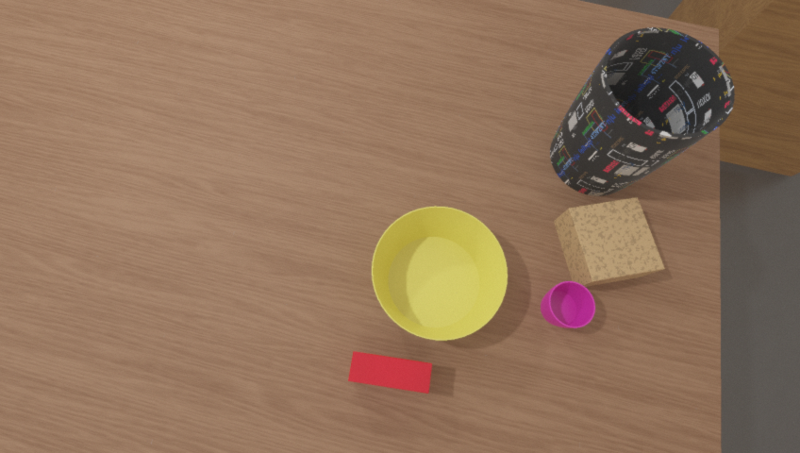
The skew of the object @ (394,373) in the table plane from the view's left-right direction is 8°.
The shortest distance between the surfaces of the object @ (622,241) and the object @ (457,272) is 10 cm.
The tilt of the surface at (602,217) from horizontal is 0°.
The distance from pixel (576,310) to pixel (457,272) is 15 cm.
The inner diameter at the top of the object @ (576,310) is 5 cm.
